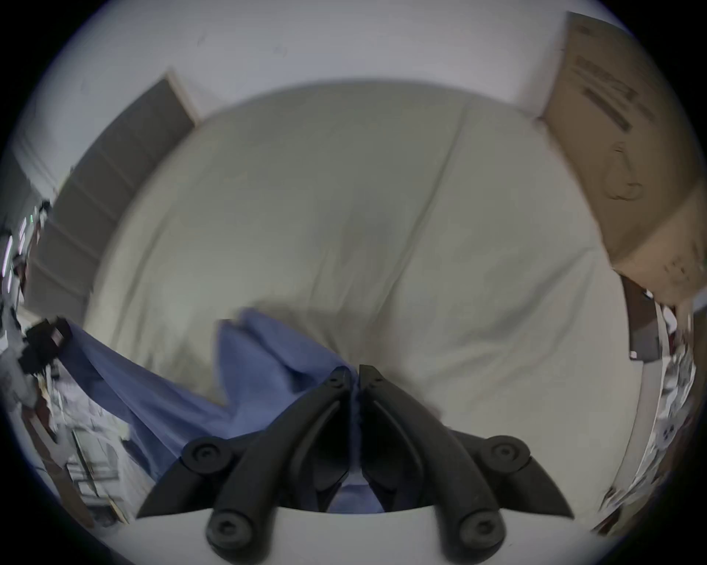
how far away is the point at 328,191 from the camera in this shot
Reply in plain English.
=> Seen from the camera, the point at 328,191 lies at a depth of 0.277 meters.
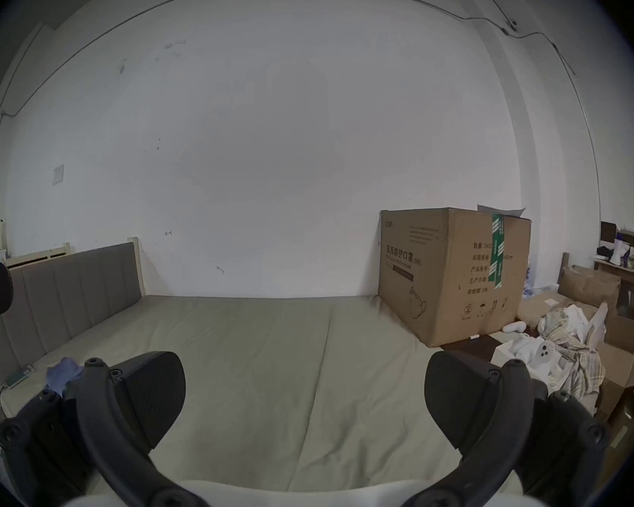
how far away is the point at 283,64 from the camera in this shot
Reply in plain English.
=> Seen from the camera, the point at 283,64 lies at a depth of 0.984 meters.
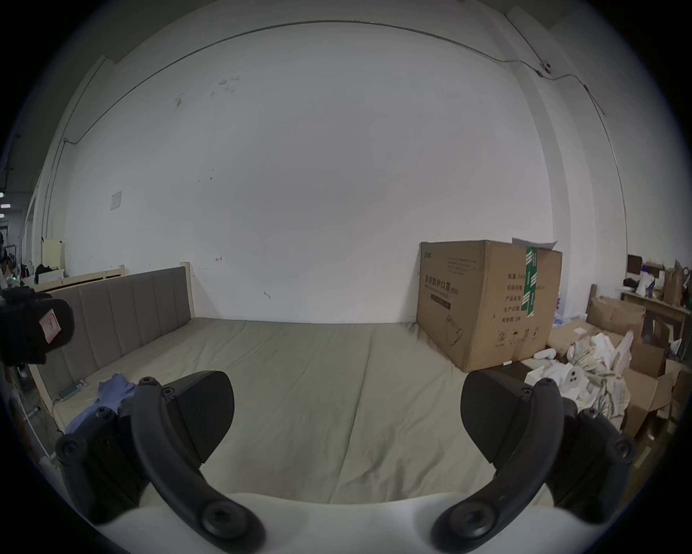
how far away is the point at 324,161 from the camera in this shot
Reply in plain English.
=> Seen from the camera, the point at 324,161 lies at a depth of 1.082 meters.
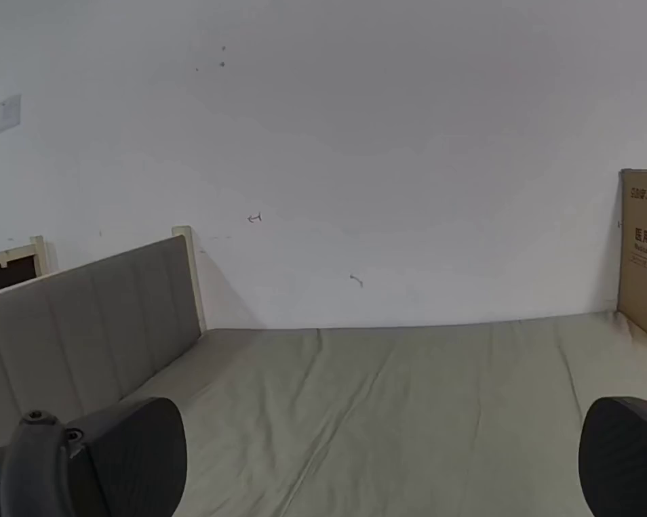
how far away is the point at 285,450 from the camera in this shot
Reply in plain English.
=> Seen from the camera, the point at 285,450 lies at a depth of 0.693 meters.
